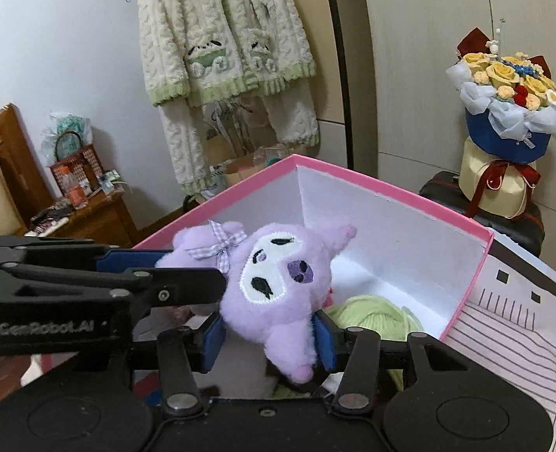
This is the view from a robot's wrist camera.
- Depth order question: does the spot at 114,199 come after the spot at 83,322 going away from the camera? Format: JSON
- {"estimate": true}
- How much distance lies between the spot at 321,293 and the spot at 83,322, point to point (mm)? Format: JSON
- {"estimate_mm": 104}
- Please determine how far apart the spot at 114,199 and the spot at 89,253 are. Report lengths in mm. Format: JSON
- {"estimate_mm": 969}
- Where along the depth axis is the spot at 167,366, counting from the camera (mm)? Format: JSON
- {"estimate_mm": 69}
